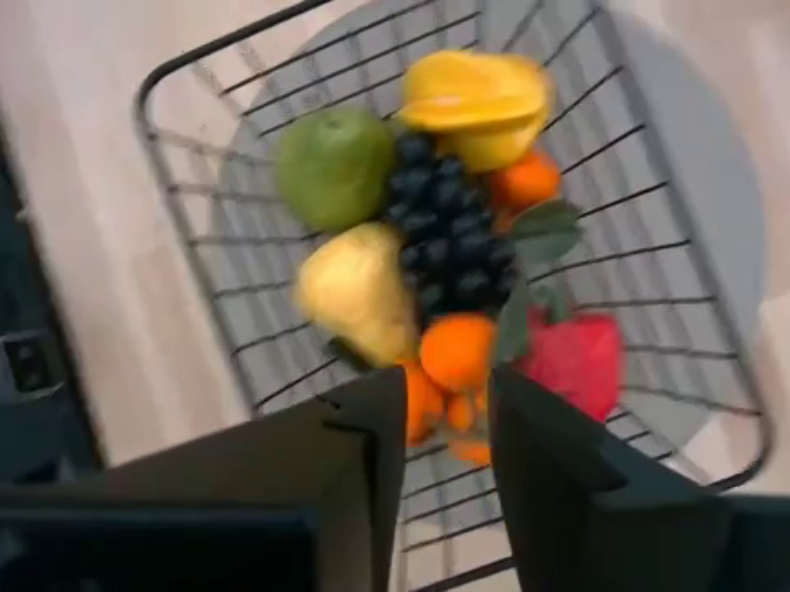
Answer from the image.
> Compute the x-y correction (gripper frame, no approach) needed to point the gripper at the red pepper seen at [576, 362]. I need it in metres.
Move 0.09 meters right and 0.08 meters down.
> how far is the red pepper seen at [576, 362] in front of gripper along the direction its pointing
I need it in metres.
It's 0.17 meters.
